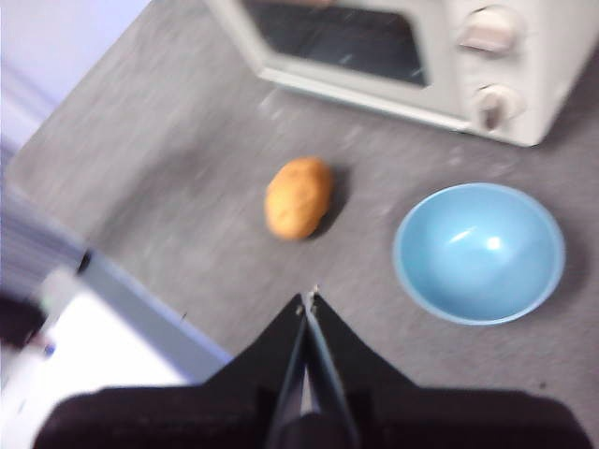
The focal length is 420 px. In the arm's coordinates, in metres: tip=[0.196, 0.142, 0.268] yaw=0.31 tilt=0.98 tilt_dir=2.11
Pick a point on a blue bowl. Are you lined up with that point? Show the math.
Blue bowl: at (479, 248)
Where the gripper would land if lowered vertically: (407, 422)
Error right in the picture ≈ 0.082 m
Error up in the picture ≈ 0.139 m
Picture right, in the arm's axes = (cos(yaw), sin(yaw)) = (cos(0.31), sin(0.31)) = (0.952, 0.305)
Picture up, in the arm's axes = (-sin(yaw), cos(yaw)) = (-0.305, 0.952)
Move = error right × picture right + error up × picture up = 0.082 × (0.952, 0.305) + 0.139 × (-0.305, 0.952) = (0.036, 0.157) m
Target = tip + move = (0.196, 0.142) + (0.036, 0.157) = (0.232, 0.299) m
Distance to move = √(0.036² + 0.157²) = 0.161 m
Lined up (within 0.02 m)? 0.161 ≥ 0.02, so no
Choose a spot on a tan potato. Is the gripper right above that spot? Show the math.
Tan potato: at (298, 192)
Where the gripper would land if lowered vertically: (407, 422)
Error right in the picture ≈ -0.078 m
Error up in the picture ≈ 0.207 m
Picture right, in the arm's axes = (cos(yaw), sin(yaw)) = (cos(0.31), sin(0.31)) = (0.952, 0.305)
Picture up, in the arm's axes = (-sin(yaw), cos(yaw)) = (-0.305, 0.952)
Move = error right × picture right + error up × picture up = -0.078 × (0.952, 0.305) + 0.207 × (-0.305, 0.952) = (-0.137, 0.173) m
Target = tip + move = (0.196, 0.142) + (-0.137, 0.173) = (0.059, 0.315) m
Distance to move = √((-0.137)² + 0.173²) = 0.221 m
Lined up (within 0.02 m)? 0.221 ≥ 0.02, so no
